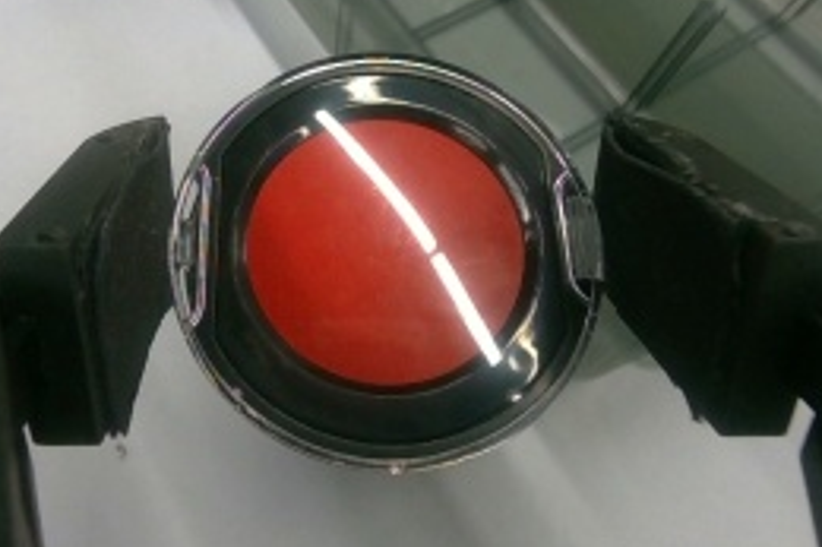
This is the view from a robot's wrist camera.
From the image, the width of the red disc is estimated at 0.035 metres.
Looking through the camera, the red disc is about 0.088 metres away.
